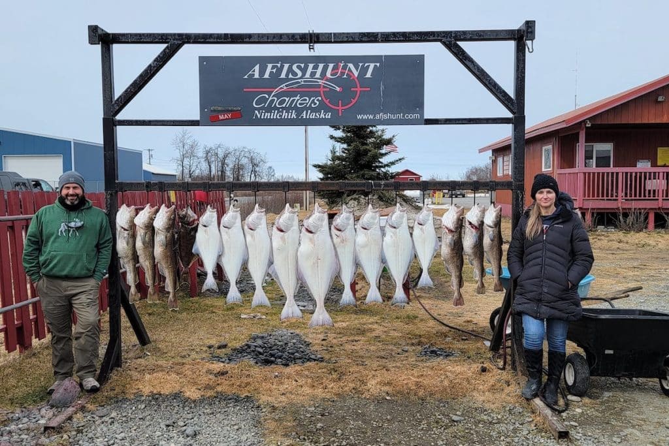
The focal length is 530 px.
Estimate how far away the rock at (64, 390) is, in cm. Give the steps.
Opposite edges: (50, 407), (76, 381)
Physical size ≈ 31.8 cm
Apparent size = √((76 − 50)² + (407 − 381)²) = 37 px
Depth = focal length × physical size ÷ apparent size = 530 × 31.8 ÷ 37 = 455.5 cm
